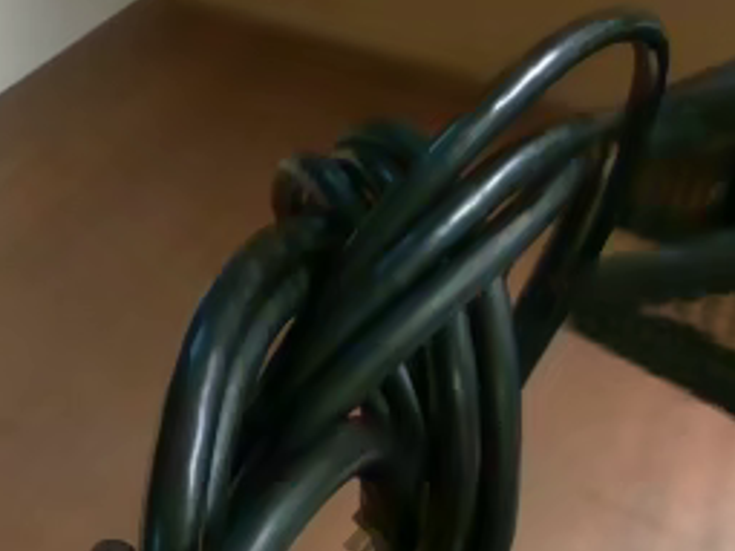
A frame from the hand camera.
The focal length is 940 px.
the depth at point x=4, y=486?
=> 53.7 cm
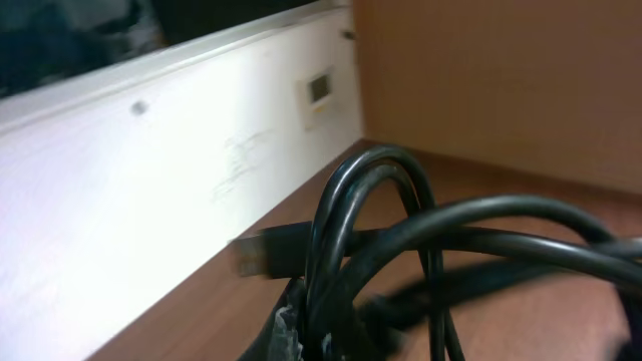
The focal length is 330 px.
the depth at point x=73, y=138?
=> 44.4 cm
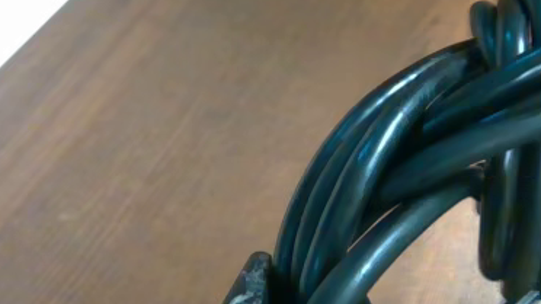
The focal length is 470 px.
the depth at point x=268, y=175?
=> 41.2 cm
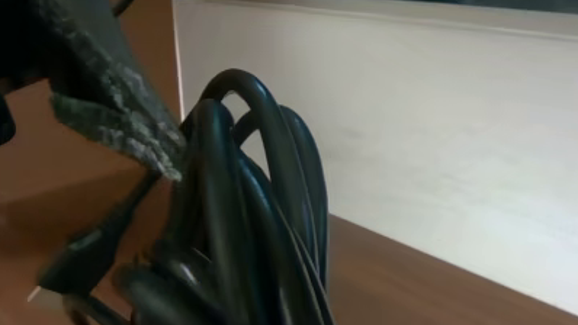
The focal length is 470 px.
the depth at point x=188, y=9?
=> 106.1 cm
